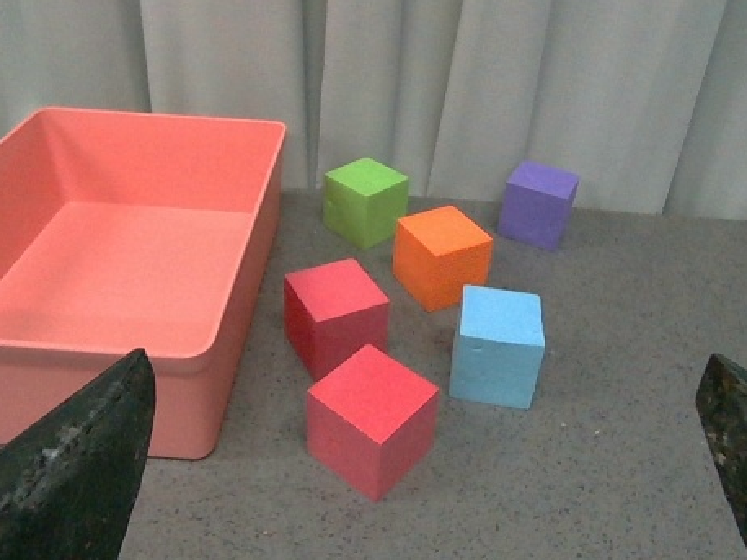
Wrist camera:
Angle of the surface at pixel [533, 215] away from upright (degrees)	2
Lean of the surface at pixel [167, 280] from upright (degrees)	89
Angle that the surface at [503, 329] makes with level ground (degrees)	4
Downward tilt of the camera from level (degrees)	35
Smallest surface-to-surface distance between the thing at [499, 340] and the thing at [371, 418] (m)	0.050
